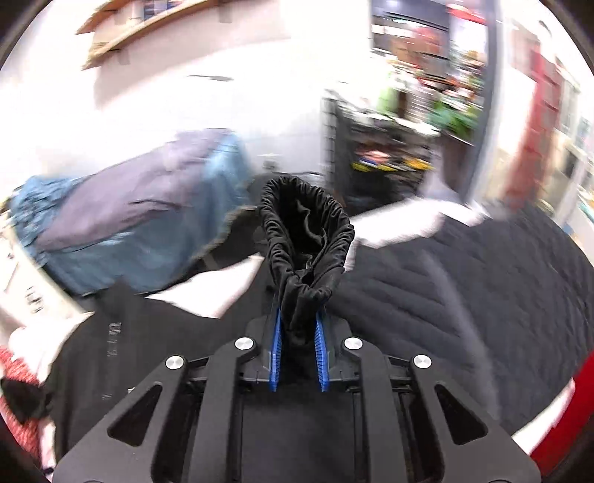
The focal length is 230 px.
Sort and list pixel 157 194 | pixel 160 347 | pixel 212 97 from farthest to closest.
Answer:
pixel 212 97, pixel 157 194, pixel 160 347

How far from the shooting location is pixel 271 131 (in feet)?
4.11

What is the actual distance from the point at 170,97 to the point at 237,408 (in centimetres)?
154.2

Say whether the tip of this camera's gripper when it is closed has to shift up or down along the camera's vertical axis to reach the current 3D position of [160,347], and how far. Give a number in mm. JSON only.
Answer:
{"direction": "down", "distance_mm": 126}

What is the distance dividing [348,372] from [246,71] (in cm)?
135.6

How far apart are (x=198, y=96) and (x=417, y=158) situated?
121.0 cm

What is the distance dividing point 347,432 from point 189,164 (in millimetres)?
985

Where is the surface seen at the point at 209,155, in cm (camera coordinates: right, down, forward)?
(-37.7, -38.0, 91.6)

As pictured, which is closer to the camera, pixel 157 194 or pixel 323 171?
pixel 157 194

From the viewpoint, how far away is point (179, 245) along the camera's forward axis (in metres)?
0.93

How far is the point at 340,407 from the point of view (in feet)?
0.60

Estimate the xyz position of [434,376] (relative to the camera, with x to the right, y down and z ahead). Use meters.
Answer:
(0.049, 0.047, 0.058)

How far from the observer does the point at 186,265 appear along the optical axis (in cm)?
101.8

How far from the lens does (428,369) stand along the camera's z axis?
6.2cm

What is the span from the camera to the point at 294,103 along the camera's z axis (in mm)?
1122

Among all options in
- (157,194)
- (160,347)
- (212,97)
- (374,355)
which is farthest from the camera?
(212,97)

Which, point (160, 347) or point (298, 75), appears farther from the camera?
point (298, 75)

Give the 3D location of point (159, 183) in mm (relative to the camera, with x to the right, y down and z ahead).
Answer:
(-554, -236, 796)

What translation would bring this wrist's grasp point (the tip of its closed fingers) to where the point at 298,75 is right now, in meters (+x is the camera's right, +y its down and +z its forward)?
(0.018, -0.931, 0.867)

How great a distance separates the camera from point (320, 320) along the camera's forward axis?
96mm

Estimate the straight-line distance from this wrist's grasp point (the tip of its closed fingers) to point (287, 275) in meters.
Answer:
0.04

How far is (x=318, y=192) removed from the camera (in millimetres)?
128

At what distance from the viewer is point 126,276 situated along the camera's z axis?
40.75 inches

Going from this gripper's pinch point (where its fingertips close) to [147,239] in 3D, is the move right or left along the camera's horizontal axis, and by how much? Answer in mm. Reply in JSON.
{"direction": "left", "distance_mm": 652}

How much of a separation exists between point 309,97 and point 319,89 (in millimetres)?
76

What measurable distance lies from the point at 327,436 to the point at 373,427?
0.18 m

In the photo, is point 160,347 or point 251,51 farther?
point 251,51
